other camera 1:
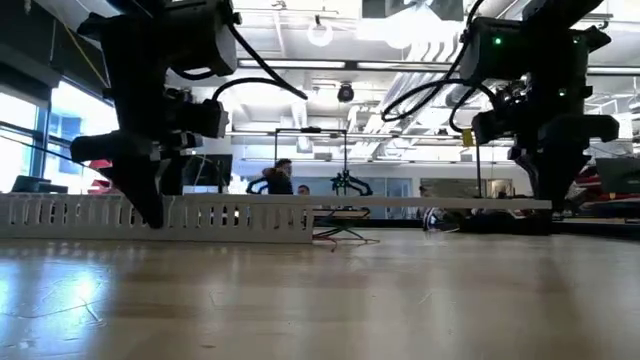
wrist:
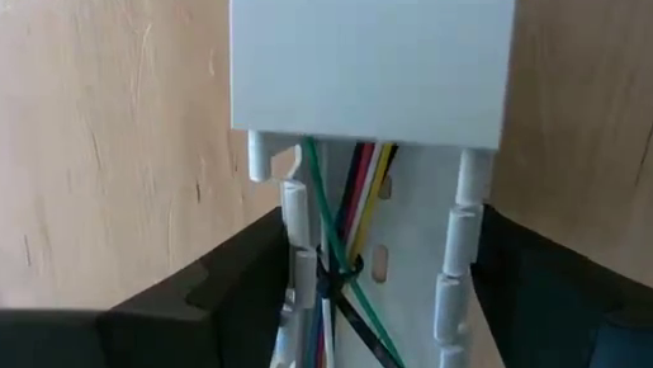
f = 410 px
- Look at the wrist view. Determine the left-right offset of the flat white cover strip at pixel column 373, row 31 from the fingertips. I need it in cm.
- 0.4 centimeters left
